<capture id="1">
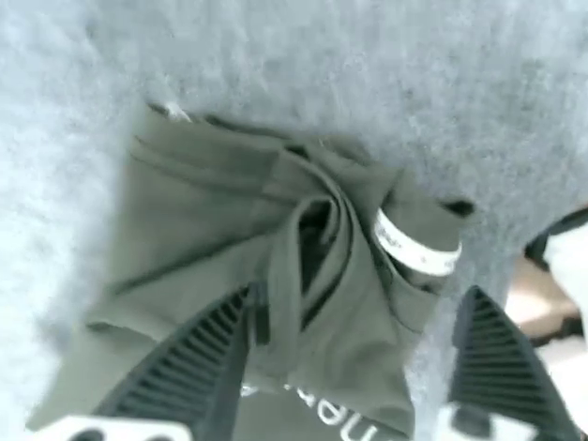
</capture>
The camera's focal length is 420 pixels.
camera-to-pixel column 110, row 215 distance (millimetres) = 195
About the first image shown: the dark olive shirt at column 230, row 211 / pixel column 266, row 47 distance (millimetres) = 68
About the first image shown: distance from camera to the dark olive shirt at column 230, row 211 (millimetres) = 173
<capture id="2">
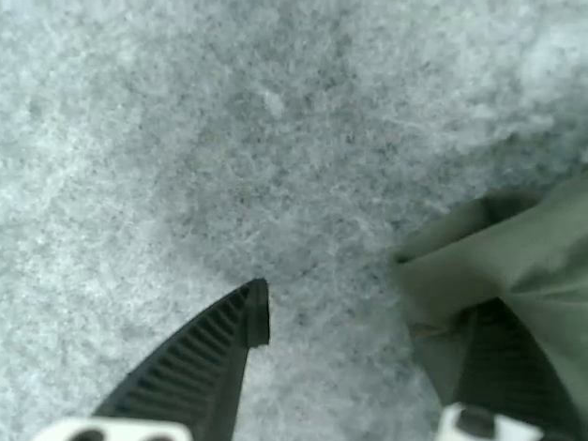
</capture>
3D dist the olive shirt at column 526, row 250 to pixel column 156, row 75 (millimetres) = 107
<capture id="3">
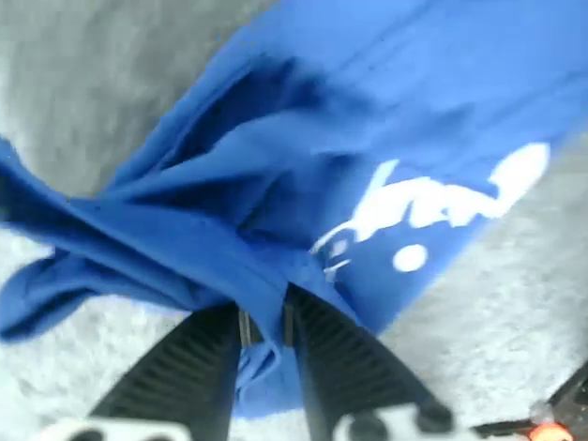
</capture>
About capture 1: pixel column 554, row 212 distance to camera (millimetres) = 179
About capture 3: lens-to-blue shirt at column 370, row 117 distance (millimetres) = 143
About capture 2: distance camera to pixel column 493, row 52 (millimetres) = 109
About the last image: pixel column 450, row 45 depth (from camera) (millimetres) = 136
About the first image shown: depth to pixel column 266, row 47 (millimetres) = 171
